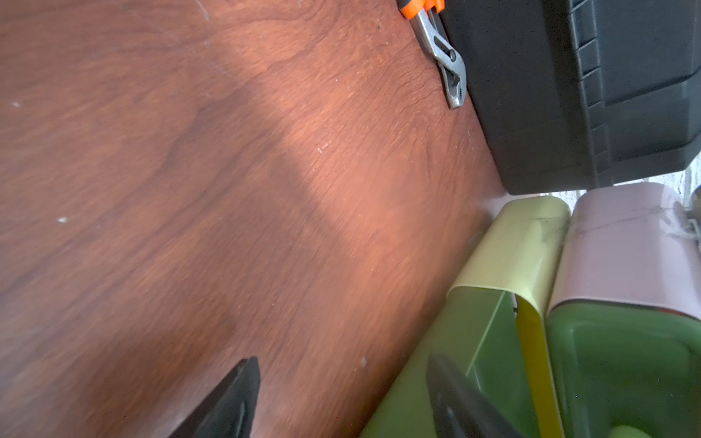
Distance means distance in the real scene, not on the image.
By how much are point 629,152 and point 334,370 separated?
354mm

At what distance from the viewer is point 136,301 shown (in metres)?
0.087

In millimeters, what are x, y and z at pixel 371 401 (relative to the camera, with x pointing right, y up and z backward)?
(17, -109, -158)

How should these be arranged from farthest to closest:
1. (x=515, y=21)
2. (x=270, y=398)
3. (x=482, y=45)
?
(x=482, y=45)
(x=515, y=21)
(x=270, y=398)

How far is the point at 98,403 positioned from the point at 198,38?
5.23 inches

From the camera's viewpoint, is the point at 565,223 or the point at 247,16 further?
the point at 565,223

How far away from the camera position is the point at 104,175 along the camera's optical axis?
0.084m

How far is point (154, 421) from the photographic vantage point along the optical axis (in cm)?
8.7

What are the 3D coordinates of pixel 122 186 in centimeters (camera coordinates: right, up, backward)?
(-7.9, 1.2, -8.6)

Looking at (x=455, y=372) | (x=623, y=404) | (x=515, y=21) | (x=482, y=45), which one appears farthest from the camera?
(x=482, y=45)

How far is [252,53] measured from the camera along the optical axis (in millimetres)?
121

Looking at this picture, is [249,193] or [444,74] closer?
[249,193]

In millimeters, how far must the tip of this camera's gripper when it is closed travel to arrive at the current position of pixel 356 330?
61

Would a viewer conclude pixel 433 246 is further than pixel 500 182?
No

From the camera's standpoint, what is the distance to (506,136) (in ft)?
0.989

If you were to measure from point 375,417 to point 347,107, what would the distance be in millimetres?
178

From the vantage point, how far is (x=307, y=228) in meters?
0.136

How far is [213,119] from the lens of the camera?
0.108 m

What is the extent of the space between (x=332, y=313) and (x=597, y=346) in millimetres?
164

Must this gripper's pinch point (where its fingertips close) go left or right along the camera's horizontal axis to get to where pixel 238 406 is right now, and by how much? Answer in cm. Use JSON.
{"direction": "left", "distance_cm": 3.4}

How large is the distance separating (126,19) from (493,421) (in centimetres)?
16.8

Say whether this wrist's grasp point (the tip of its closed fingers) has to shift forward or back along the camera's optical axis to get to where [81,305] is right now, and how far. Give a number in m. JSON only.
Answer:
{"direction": "back", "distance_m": 0.017}

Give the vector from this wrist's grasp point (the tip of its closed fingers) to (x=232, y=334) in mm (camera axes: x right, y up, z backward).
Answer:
(-50, 5, -11)

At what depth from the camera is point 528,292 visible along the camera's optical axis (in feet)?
0.593

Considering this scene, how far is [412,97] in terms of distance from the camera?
0.700ft

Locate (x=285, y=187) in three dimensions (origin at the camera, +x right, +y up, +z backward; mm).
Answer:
(-32, 17, -129)

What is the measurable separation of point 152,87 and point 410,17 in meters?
0.211
